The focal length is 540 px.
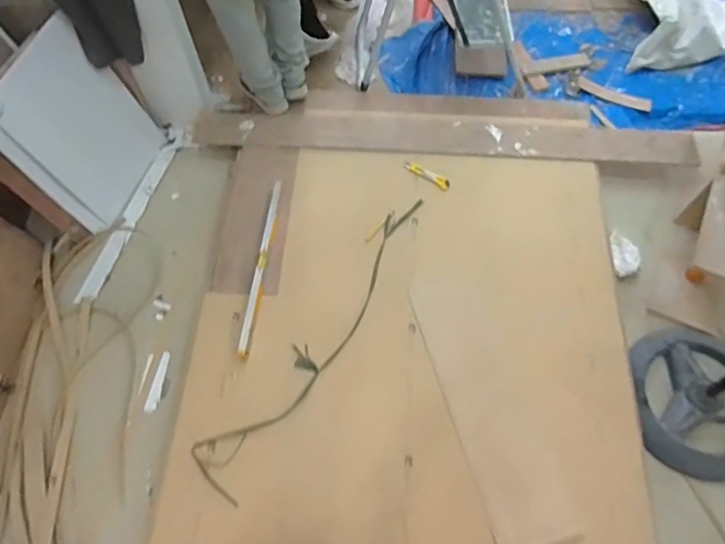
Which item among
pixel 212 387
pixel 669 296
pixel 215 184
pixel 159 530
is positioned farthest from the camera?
pixel 215 184

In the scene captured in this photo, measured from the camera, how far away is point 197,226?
182.0 centimetres

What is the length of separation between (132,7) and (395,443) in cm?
143.5

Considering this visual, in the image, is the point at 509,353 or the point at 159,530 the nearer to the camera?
the point at 159,530

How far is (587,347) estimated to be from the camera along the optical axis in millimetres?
1594

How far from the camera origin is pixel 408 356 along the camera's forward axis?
1520 mm

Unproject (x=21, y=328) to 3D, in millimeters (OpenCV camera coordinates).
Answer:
(-1025, 169, 1628)

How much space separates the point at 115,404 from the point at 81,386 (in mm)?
115

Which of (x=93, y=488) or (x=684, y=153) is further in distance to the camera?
(x=684, y=153)

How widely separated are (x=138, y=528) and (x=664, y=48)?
2425mm

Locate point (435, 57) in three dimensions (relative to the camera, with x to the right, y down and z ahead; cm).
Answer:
(29.2, -85.7, 216.2)

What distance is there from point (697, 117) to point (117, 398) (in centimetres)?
226.7

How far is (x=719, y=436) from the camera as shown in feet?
5.03

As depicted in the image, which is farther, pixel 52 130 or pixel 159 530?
pixel 52 130

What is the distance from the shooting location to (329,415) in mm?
1470

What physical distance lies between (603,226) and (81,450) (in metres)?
1.73

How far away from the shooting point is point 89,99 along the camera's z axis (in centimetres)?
169.6

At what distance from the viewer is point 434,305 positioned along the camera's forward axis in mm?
1703

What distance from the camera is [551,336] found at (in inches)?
64.27

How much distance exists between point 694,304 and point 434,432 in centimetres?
95.7

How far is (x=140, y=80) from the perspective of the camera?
73.12 inches

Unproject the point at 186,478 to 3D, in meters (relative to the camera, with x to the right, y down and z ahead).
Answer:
(-0.453, 0.532, 1.394)

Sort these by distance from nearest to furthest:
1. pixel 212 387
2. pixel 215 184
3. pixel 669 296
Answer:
pixel 212 387 → pixel 669 296 → pixel 215 184
